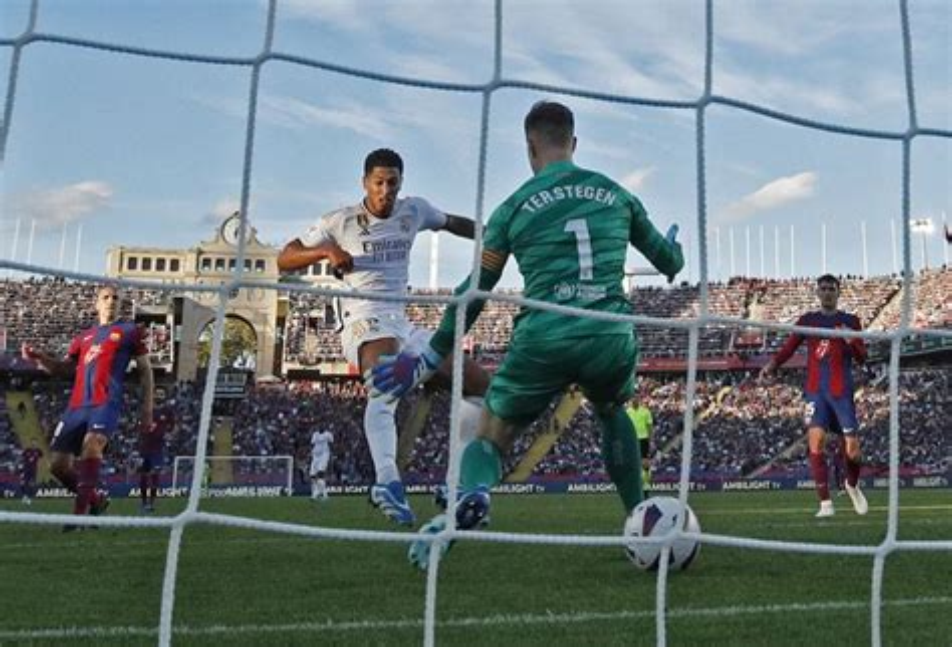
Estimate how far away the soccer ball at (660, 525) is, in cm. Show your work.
Edge pixels: (623, 531), (700, 531)
True size ≈ 30.4 cm
Size in the image = 700 - 623 = 77 px
Focal length ≈ 1060 px
Depth = focal length × true size / size in the image = 1060 × 30.4 / 77 = 418.5 cm
